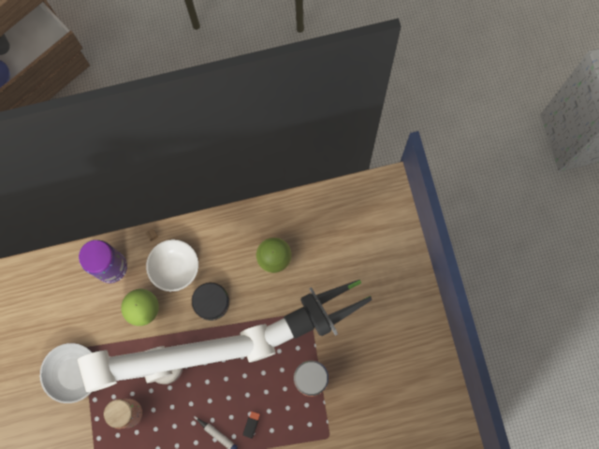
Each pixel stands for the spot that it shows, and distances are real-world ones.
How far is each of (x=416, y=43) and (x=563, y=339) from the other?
1162mm

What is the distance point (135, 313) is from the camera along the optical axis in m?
1.866

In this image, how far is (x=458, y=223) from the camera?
2926 millimetres

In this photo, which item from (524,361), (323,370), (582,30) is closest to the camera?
(323,370)

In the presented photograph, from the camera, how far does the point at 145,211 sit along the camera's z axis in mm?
2638

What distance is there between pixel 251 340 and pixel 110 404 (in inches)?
13.65

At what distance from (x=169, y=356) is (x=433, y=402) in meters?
0.627

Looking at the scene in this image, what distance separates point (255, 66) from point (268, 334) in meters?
0.555

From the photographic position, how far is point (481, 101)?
3018 millimetres

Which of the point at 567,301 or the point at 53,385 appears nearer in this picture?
the point at 53,385

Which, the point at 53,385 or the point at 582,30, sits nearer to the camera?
the point at 53,385

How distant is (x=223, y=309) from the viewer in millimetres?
1904

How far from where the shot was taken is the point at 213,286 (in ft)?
6.285

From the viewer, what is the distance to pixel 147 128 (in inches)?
77.12

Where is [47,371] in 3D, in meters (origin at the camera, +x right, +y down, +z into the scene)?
(-0.564, 0.330, 1.895)

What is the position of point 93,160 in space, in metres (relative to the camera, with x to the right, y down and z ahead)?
(-0.506, -0.157, 2.076)

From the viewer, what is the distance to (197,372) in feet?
6.265
